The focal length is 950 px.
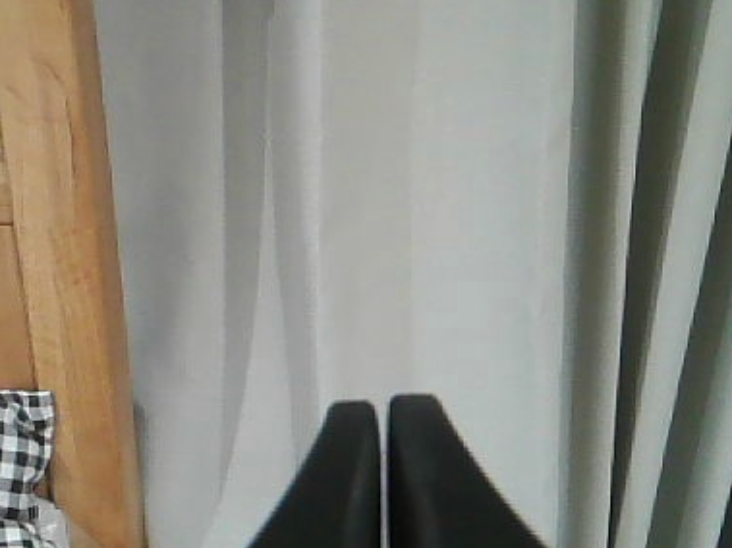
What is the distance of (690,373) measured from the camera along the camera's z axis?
1.071 m

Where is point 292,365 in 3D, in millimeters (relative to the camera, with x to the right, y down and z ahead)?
(-66, 83, 871)

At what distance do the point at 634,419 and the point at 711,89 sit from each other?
365mm

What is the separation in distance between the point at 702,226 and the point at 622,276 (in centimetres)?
9.3

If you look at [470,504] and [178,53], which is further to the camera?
[178,53]

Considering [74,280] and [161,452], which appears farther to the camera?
[161,452]

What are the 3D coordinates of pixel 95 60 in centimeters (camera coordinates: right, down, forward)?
(-20.4, -16.1, 71.9)

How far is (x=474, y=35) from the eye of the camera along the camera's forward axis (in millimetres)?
796

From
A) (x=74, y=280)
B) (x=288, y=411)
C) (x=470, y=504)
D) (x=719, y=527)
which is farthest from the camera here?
(x=719, y=527)

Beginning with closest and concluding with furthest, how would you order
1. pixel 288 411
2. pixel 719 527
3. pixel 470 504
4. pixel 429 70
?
pixel 470 504, pixel 429 70, pixel 288 411, pixel 719 527

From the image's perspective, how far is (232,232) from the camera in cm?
87.7

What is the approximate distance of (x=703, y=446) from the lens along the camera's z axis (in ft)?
3.539

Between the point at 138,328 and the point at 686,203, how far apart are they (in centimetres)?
53.9

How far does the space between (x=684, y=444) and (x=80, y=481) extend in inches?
26.22

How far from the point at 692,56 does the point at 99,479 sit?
652mm

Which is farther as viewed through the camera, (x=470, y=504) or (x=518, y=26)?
(x=518, y=26)

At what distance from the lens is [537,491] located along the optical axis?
928 mm

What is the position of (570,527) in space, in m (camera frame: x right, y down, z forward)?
(0.234, 0.289, 1.108)

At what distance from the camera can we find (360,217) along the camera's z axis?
82.6 cm

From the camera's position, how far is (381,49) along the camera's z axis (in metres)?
0.795

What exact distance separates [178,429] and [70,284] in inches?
8.60

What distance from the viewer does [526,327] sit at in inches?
34.54

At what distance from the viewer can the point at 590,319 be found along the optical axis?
99.3 cm
